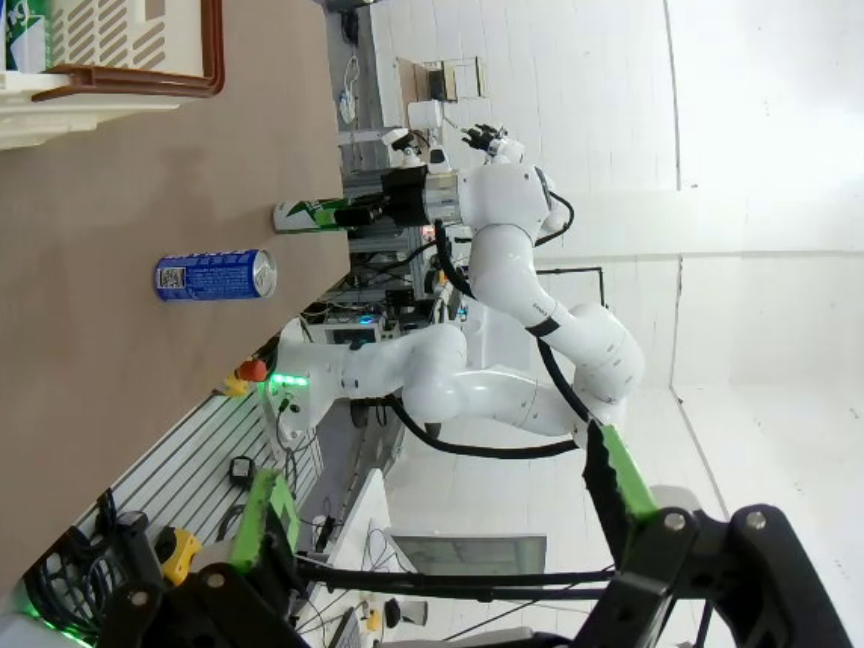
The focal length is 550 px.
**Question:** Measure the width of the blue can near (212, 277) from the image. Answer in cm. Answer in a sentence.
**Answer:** The blue can near (212, 277) has a width of 5.0 cm.

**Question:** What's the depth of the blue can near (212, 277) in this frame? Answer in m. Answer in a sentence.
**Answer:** The blue can near (212, 277) appears at a camera distance of 0.549 m.

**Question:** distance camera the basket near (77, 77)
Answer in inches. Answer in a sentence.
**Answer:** The basket near (77, 77) has a depth from the camera of 8.6 in.

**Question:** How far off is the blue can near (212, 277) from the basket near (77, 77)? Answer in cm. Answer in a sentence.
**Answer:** Between the basket near (77, 77) and the blue can near (212, 277), the distance is 34.4 cm.

